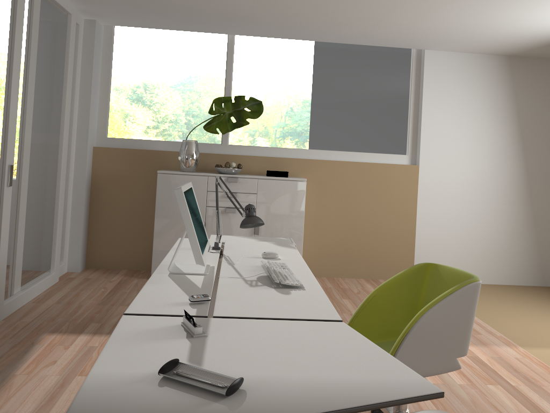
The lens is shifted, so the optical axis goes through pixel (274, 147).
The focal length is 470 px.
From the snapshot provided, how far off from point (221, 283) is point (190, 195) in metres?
0.51

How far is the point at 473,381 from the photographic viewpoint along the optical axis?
9.43 ft

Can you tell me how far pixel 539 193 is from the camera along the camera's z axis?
5.47m

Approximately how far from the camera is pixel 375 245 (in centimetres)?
532

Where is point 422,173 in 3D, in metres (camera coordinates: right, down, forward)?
(1.68, 0.29, 5.37)

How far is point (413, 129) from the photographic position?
547cm

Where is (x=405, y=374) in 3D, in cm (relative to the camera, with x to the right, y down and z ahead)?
(37, 64, 133)

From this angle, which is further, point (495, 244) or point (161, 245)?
point (495, 244)

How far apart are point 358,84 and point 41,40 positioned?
129 inches

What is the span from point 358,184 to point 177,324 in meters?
3.91

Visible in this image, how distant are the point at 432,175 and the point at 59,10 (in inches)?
164

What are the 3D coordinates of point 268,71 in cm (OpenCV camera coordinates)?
(-8, -87, 537)

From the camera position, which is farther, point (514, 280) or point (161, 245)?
point (514, 280)

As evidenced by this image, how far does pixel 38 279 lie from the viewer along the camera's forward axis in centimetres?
409

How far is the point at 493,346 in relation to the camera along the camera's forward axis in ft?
11.4

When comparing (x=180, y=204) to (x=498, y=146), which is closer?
(x=180, y=204)

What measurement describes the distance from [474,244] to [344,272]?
1.54m

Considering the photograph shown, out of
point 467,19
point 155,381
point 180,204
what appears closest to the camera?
point 155,381

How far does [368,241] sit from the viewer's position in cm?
531

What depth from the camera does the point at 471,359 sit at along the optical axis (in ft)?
10.5

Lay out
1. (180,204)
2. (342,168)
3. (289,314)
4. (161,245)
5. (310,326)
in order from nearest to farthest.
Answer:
(310,326) → (289,314) → (180,204) → (161,245) → (342,168)

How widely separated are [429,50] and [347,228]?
2230mm

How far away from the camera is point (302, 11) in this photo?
14.0ft
